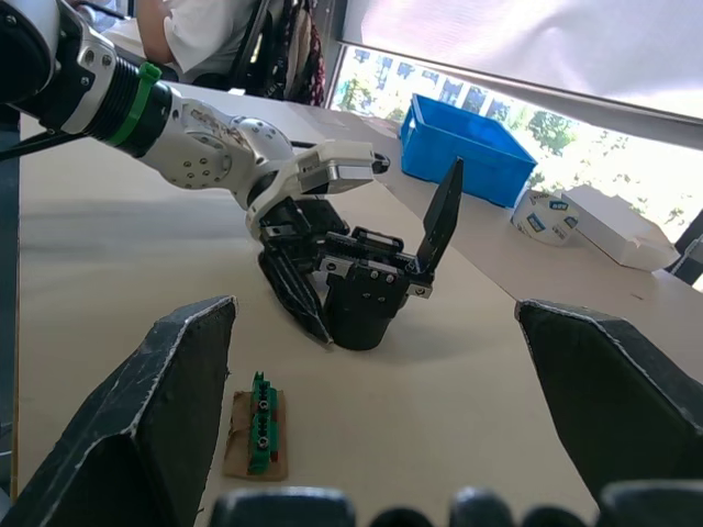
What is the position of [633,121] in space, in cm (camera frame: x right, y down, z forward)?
(54.7, -26.9, 82.2)

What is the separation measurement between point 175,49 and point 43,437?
3.767 ft

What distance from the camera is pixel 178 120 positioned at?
0.288m

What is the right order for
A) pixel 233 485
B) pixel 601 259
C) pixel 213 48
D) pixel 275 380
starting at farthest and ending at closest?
pixel 213 48 → pixel 601 259 → pixel 275 380 → pixel 233 485

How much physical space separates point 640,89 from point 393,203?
0.603m

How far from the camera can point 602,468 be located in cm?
7.2

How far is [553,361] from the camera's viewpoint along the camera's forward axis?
87mm

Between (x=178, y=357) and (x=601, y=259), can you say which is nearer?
(x=178, y=357)

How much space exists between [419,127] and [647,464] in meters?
0.585

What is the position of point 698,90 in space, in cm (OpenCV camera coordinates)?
(59.7, -29.2, 72.9)

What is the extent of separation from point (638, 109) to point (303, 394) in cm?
87.8

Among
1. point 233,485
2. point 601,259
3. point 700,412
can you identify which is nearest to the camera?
point 700,412

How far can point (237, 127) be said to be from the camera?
320 mm

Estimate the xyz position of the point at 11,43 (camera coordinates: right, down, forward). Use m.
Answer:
(-0.168, -0.106, 0.207)

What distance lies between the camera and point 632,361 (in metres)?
0.067

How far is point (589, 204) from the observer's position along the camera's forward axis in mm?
614

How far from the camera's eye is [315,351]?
0.268 m

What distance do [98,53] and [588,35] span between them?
2.939 feet

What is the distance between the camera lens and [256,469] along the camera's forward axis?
0.195 m

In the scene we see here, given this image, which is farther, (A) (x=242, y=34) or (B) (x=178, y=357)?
(A) (x=242, y=34)

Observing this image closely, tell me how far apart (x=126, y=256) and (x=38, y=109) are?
0.102 metres

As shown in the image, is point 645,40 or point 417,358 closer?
point 417,358

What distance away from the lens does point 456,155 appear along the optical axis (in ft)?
2.048
